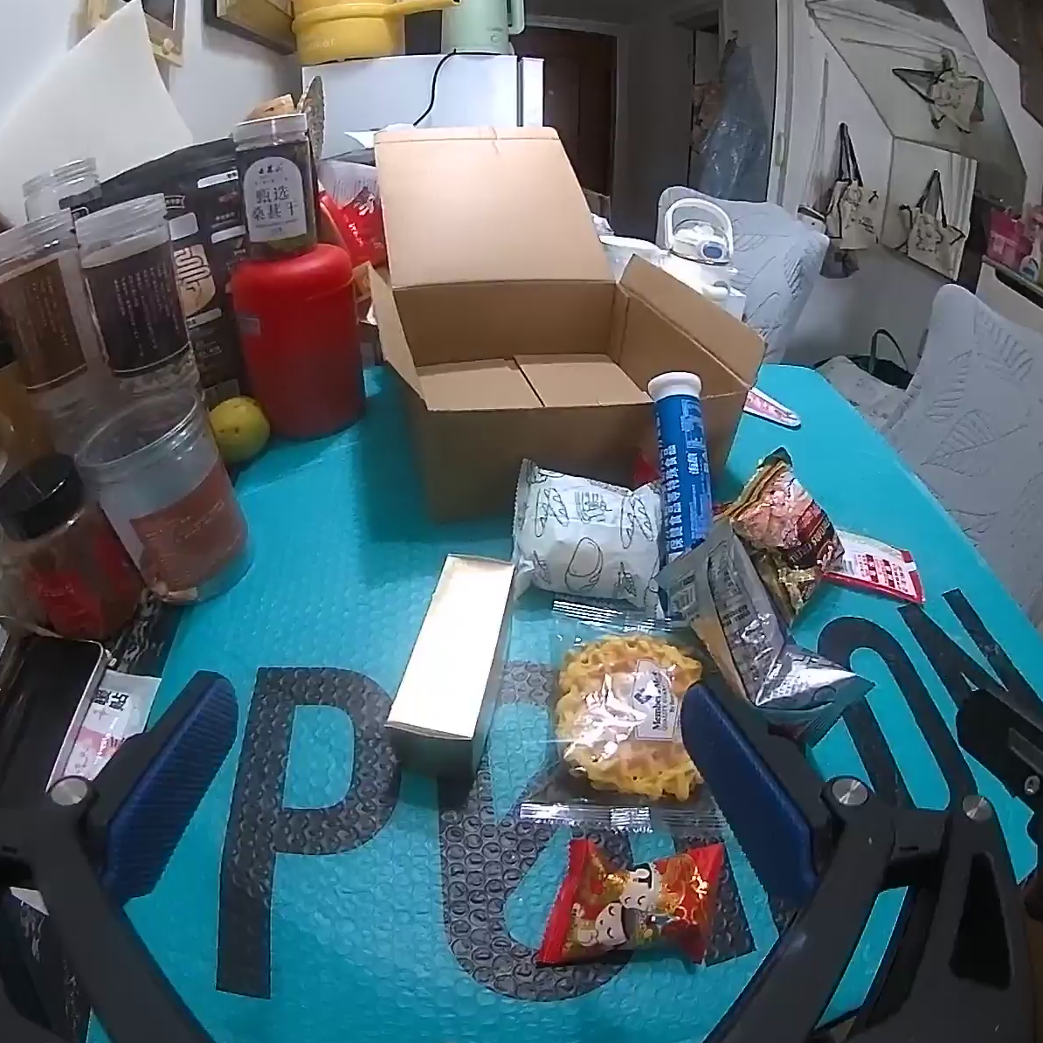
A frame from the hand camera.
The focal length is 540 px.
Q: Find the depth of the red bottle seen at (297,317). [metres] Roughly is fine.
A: Estimated at 0.37 metres.
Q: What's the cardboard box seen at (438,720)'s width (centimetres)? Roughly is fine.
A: Best guess: 4 centimetres.
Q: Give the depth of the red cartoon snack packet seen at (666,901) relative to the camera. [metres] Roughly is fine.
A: It's about 0.15 metres away.
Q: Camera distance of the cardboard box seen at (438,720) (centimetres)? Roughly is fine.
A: Looks like 20 centimetres.
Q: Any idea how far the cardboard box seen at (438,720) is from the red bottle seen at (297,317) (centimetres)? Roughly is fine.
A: The distance is about 31 centimetres.
